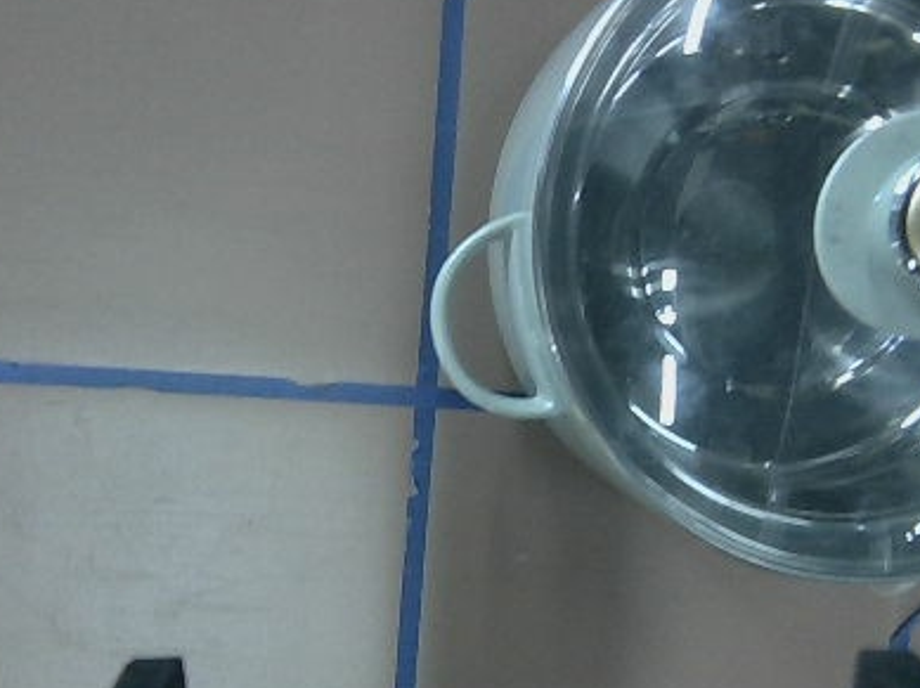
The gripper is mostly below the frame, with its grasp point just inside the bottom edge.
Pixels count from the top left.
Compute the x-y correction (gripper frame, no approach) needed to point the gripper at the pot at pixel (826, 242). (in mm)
Right by 105 mm / up by 52 mm

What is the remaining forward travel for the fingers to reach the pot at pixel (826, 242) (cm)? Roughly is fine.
~20 cm

